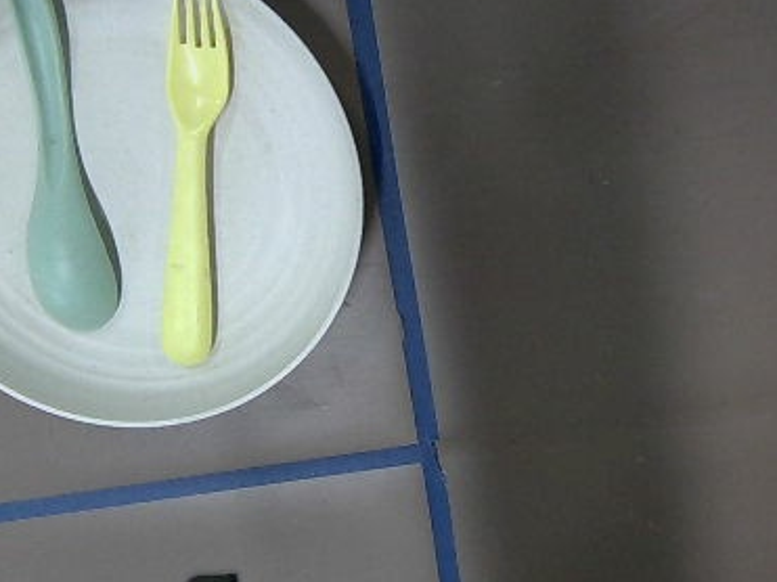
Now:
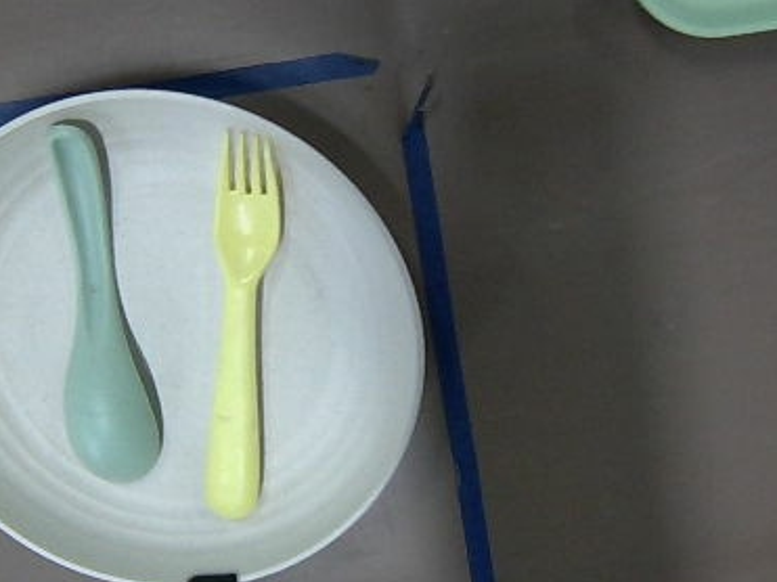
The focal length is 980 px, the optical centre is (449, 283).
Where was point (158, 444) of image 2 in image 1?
[117, 294]
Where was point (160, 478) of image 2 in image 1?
[119, 327]
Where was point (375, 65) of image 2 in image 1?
out of view
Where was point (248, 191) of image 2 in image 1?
[198, 44]
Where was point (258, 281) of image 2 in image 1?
[209, 133]
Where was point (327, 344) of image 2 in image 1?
[277, 197]
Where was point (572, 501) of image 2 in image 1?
[515, 355]
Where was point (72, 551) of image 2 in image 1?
[38, 394]
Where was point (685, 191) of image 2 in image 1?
[620, 48]
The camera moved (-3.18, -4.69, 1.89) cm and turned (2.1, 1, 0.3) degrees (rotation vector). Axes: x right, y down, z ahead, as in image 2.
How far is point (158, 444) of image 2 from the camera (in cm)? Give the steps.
In image 1: (117, 294)
Lens distortion: small
Corrected for the turn = (117, 294) rotated by (-2.1, -1, -0.3) degrees = (98, 332)
Parallax in y = 332 − 444 = -112 px
Pixels from centre = 332 − 283 = 49 px
Depth = (focal length × move down − pixels from centre × move ahead) ÷ parallax = (980 × (-4.69) − 49 × 1.89) ÷ (-112) = (-4596.2 − 92.61) ÷ (-112) = -4688.81 ÷ (-112) = 41.9 cm
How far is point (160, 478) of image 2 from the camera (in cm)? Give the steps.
In image 1: (119, 327)
Lens distortion: small
Corrected for the turn = (119, 327) rotated by (-2.1, -1, -0.3) degrees = (99, 365)
Parallax in y = 365 − 478 = -113 px
Pixels from centre = 365 − 283 = 82 px
Depth = (focal length × move down − pixels from centre × move ahead) ÷ parallax = (980 × (-4.69) − 82 × 1.89) ÷ (-113) = (-4596.2 − 154.98) ÷ (-113) = -4751.18 ÷ (-113) = 42.0 cm
